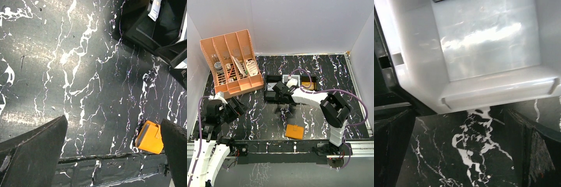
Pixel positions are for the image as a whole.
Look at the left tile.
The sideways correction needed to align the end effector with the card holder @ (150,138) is 10 centimetres to the right.
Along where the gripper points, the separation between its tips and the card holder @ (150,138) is 11 centimetres.
